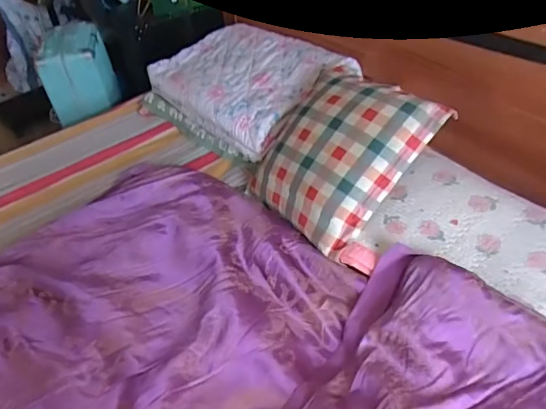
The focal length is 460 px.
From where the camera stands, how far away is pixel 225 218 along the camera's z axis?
115.7 cm

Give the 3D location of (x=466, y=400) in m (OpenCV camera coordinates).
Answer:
(0.317, 0.322, 0.754)

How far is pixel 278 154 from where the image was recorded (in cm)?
117.6

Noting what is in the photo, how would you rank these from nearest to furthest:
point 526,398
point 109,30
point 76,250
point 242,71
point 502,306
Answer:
point 526,398
point 502,306
point 76,250
point 242,71
point 109,30

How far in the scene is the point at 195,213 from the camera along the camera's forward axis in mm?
1182

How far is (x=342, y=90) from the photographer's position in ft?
3.746

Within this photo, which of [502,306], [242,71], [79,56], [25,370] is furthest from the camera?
[79,56]

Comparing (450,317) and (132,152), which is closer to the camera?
(450,317)

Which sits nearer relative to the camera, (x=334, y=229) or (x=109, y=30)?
(x=334, y=229)

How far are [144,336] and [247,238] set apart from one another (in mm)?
314

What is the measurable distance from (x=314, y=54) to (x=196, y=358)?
97.7cm

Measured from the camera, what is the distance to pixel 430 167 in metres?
1.107

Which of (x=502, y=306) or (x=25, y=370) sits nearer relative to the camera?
(x=502, y=306)

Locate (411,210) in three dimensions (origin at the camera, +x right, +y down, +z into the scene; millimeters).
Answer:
(313, 14, 1034)

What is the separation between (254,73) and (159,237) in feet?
2.068

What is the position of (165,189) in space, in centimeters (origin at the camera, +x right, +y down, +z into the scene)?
(-30.2, -4.2, 128.4)

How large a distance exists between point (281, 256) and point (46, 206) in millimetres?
745

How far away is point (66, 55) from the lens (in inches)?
73.33

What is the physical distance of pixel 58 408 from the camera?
0.861 m

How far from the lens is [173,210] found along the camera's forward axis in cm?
118.5

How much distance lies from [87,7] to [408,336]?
2055 mm

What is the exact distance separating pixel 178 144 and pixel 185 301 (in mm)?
733

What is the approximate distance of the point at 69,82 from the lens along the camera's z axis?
1.933 meters
